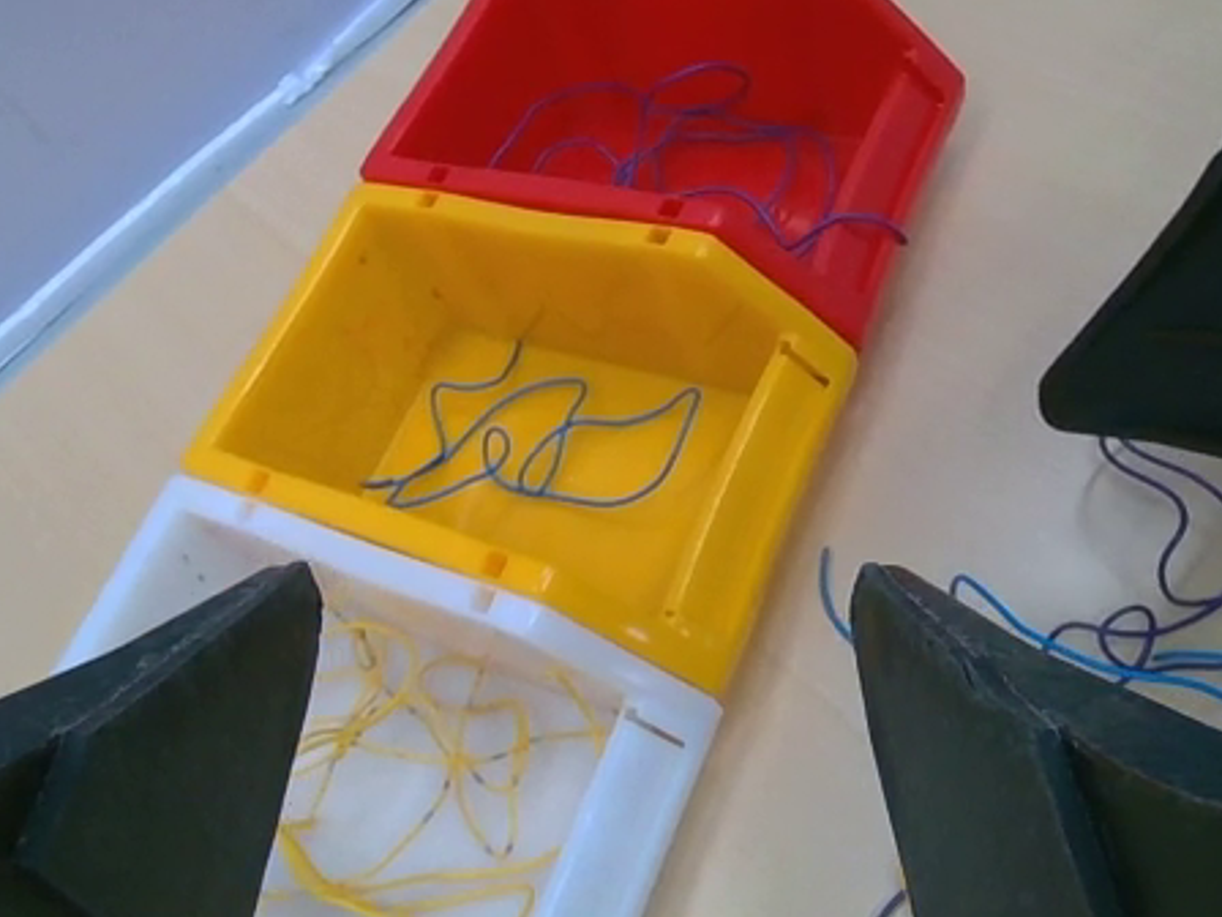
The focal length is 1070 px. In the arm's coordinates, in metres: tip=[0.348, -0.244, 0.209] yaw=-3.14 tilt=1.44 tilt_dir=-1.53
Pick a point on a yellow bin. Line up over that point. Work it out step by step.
Yellow bin: at (443, 309)
Spot straight below the gripper: (799, 856)
Error right in the image ≈ -0.116 m
Error up in the image ≈ 0.205 m
Image right, in the arm's axes = (cos(yaw), sin(yaw)) = (cos(-3.14), sin(-3.14)) = (-1.000, -0.002)
Image up, in the arm's axes = (-sin(yaw), cos(yaw)) = (0.002, -1.000)
Move = error right × image right + error up × image up = -0.116 × (-1.000, -0.002) + 0.205 × (0.002, -1.000) = (0.116, -0.205) m
New position = tip + move = (0.348, -0.244) + (0.116, -0.205) = (0.464, -0.449) m
Length of the move = √(0.116² + (-0.205)²) = 0.236 m
Already lined up (within 0.02 m)? 0.236 ≥ 0.02, so no
